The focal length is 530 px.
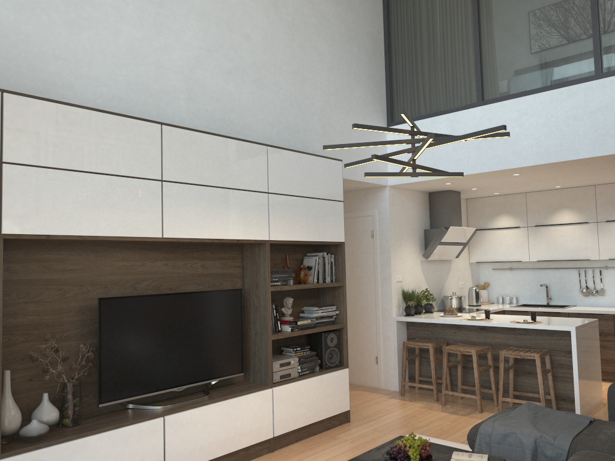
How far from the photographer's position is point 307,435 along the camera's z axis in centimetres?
457

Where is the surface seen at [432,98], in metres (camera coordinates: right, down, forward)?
(1.42, -1.49, 6.03)

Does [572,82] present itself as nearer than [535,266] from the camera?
Yes

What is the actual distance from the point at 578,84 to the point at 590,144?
1.91ft

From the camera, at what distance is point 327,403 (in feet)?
15.6

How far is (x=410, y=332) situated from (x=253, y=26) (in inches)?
150

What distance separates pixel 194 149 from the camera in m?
3.84

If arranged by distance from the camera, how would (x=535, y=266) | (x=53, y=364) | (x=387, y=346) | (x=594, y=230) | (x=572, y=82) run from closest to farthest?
(x=53, y=364) < (x=572, y=82) < (x=387, y=346) < (x=594, y=230) < (x=535, y=266)

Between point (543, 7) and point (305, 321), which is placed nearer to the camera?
point (305, 321)

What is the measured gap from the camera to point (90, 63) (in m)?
3.66

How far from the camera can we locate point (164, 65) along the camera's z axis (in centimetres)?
410

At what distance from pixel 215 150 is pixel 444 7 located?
3.53 m

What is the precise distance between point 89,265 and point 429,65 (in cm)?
434

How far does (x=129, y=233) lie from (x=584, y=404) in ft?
14.2

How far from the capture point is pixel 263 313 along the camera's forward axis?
4.34 m

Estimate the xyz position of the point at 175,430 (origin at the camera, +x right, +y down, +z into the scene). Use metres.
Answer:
(-0.89, 1.35, 3.58)

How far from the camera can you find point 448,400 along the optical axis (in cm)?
571

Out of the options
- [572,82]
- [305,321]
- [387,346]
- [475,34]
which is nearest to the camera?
[305,321]

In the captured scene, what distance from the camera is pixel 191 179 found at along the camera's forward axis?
3.80 metres

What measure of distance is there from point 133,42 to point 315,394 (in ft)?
10.5

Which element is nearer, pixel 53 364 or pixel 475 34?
pixel 53 364

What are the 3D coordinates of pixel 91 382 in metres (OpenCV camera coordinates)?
(-1.42, 1.00, 3.51)

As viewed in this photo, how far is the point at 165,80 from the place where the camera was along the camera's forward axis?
161 inches
